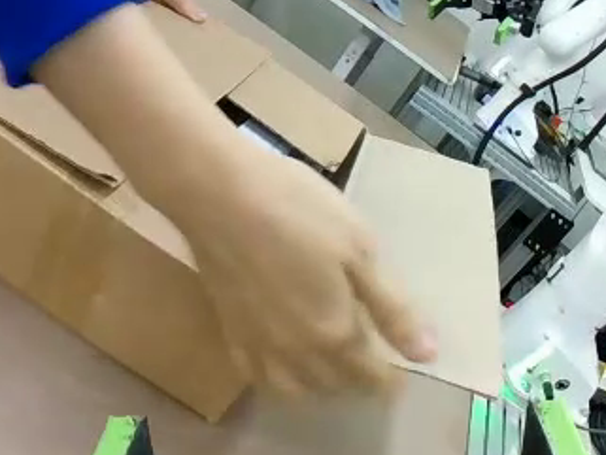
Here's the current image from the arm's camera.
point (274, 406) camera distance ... 47.8 cm
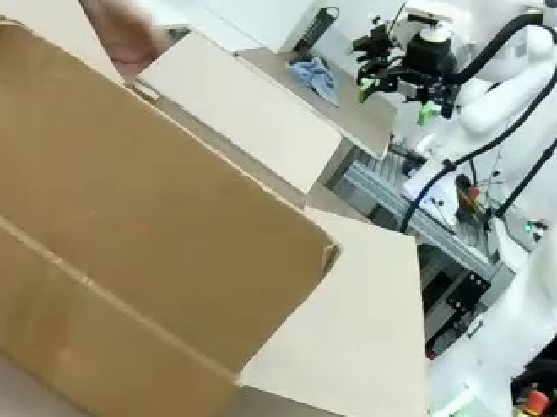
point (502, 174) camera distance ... 289.5 cm
